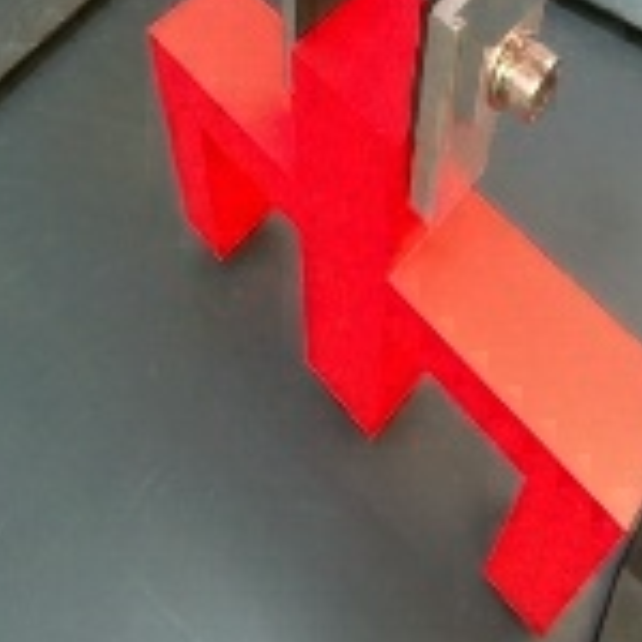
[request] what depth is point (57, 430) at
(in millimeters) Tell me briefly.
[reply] From the viewpoint of this photo, point (57, 430) is 222mm away.
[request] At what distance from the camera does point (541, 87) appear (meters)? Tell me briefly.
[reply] The depth of point (541, 87) is 0.118m.
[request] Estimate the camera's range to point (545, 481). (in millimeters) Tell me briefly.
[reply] The z-distance from the camera to point (545, 481) is 154mm.
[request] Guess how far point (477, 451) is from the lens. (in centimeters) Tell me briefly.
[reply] The depth of point (477, 451) is 21.7cm.
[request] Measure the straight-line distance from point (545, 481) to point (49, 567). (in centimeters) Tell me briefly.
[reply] distance from point (545, 481) to point (49, 567) is roughly 14.4cm
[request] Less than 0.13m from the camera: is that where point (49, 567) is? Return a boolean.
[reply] False
